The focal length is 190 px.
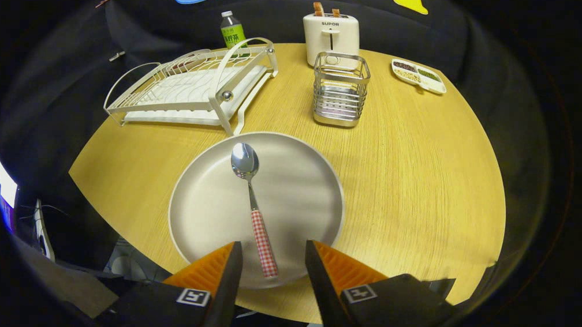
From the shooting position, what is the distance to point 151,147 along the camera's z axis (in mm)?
302

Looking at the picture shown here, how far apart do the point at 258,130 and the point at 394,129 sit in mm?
219

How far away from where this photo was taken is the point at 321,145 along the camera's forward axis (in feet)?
0.855

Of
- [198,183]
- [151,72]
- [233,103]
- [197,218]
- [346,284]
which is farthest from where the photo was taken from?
[151,72]

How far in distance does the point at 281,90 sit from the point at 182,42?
0.788 meters

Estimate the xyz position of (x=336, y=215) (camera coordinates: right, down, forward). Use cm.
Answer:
(4.7, 6.0, 18.3)

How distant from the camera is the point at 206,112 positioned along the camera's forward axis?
0.308 metres

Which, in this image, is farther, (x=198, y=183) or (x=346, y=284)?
(x=198, y=183)

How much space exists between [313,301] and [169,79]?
703mm

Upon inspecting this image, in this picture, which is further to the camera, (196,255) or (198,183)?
(198,183)

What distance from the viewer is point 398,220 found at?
18.5cm

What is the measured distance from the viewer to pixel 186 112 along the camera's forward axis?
325 mm

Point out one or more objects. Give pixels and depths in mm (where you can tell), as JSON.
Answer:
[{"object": "round off-white plate", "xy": [298, 197], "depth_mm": 211}, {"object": "divided snack tray", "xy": [418, 76], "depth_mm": 356}, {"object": "green-labelled bottle", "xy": [232, 30]}, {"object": "metal spoon", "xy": [253, 203], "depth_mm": 207}, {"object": "white wire dish rack", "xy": [191, 91]}, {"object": "white toaster", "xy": [331, 37], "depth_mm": 303}]

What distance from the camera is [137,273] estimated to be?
1.673ft

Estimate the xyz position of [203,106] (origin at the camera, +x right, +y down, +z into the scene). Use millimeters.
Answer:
(-117, -90, 228)

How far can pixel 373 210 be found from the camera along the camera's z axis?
197 mm

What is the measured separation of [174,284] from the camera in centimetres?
6.7

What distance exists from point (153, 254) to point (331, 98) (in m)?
0.347
